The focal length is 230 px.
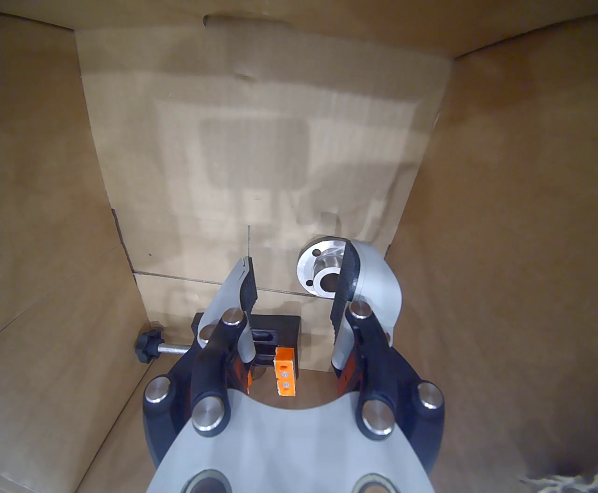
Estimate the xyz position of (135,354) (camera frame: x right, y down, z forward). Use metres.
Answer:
(-0.165, 0.105, 0.235)

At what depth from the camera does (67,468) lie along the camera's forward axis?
154 millimetres

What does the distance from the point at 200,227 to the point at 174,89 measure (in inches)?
4.10

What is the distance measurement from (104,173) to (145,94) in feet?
0.24

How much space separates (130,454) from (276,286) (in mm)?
188

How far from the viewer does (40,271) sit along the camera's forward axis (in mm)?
139

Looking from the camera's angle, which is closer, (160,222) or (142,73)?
(142,73)

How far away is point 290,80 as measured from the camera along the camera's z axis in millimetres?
145

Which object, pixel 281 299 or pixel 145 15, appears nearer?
pixel 145 15

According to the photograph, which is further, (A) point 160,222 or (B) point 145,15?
(A) point 160,222

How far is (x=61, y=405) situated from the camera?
0.509 ft

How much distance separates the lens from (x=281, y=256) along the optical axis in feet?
0.70

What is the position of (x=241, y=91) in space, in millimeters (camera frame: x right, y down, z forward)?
(-36, -109, 149)

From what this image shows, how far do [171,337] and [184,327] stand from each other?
0.03 m

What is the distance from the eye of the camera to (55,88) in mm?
131

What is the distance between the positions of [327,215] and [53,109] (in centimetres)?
20.5

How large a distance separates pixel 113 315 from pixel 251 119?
0.21 meters

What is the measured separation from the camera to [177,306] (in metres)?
0.25

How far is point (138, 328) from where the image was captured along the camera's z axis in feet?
0.78

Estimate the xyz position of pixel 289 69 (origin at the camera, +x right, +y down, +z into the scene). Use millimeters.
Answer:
(-3, -119, 142)

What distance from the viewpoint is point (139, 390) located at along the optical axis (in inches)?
9.22
